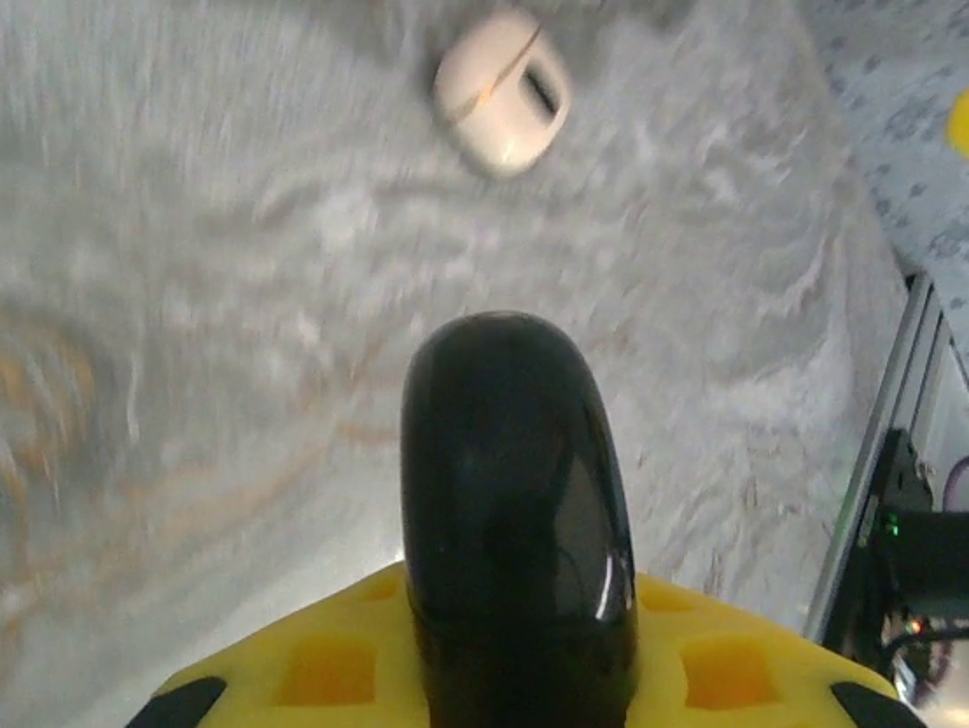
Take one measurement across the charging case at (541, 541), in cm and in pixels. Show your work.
True size: about 2.0 cm
Endpoints: (404, 554), (629, 533)
Size in the image = sqrt((629 - 404)^2 + (554 - 533)^2) = 226 px
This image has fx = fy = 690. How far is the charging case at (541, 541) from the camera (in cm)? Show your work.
Depth = focal length * true size / size in the image = 690 * 2.0 / 226 = 6.1 cm
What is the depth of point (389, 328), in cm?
20.1
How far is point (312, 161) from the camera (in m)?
0.192
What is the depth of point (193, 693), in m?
0.061
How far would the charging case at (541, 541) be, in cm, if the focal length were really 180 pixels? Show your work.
Depth = focal length * true size / size in the image = 180 * 2.0 / 226 = 1.6 cm
